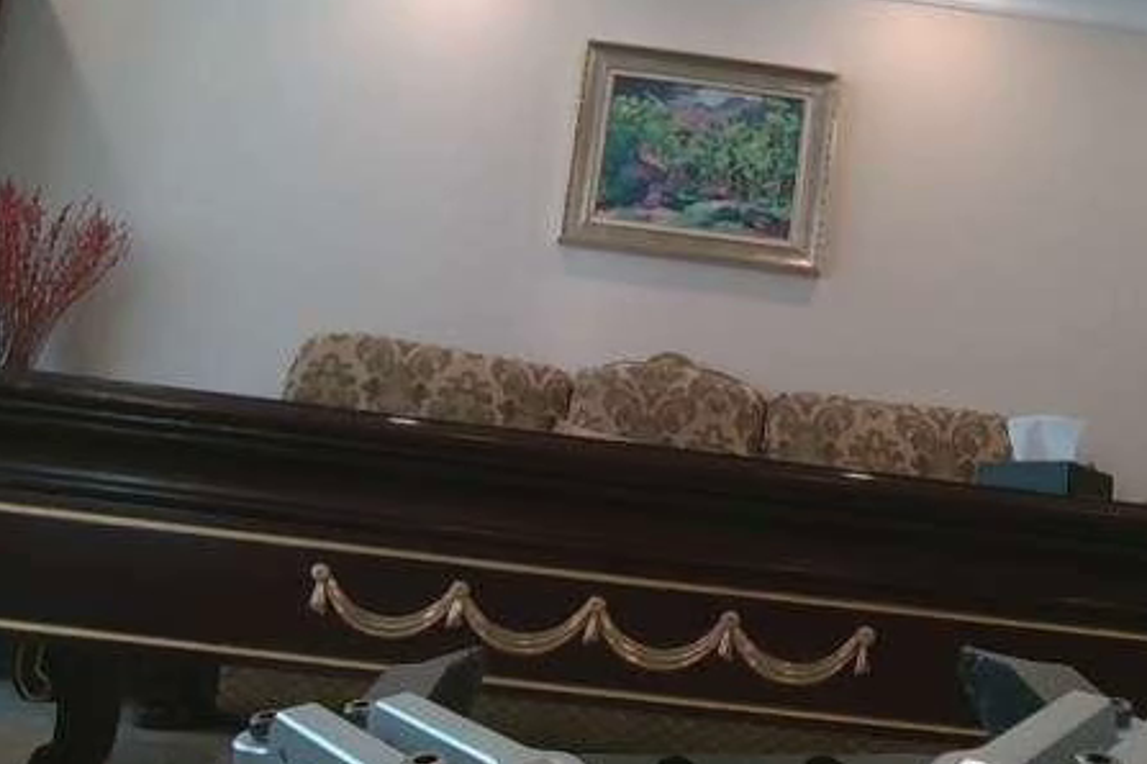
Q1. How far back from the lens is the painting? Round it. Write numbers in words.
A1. Ten feet.

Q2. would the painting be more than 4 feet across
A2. No.

